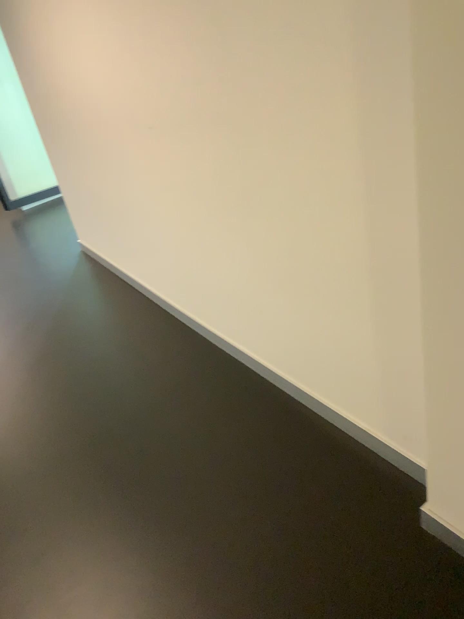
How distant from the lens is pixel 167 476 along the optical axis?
75.2 inches

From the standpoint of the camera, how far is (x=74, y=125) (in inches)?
121

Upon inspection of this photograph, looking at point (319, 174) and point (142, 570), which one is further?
point (142, 570)

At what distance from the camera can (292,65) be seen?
135cm

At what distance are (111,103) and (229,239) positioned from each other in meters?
1.00

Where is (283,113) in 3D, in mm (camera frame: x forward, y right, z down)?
(1461, 141, -549)

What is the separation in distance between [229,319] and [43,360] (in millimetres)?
1167

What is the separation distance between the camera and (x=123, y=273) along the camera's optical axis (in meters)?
3.58

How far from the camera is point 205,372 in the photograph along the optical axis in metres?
2.44

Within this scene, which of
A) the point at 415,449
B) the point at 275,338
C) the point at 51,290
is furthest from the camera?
the point at 51,290

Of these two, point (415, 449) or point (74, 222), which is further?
point (74, 222)

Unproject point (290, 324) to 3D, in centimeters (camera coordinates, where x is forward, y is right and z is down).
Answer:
(192, 21, 6)

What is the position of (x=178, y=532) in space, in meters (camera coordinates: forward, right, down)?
(1.68, -0.18, 0.73)

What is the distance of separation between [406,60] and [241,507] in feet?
4.53

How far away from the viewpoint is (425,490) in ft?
4.82

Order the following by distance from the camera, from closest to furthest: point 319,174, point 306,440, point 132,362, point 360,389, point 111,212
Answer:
point 319,174
point 360,389
point 306,440
point 132,362
point 111,212

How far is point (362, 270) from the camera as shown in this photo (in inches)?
57.6

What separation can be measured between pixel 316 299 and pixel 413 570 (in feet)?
2.74

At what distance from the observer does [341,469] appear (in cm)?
176

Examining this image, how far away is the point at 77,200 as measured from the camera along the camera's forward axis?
376cm

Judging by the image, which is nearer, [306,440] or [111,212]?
[306,440]

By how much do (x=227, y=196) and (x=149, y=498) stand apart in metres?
1.13

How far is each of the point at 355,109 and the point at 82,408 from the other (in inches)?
70.2
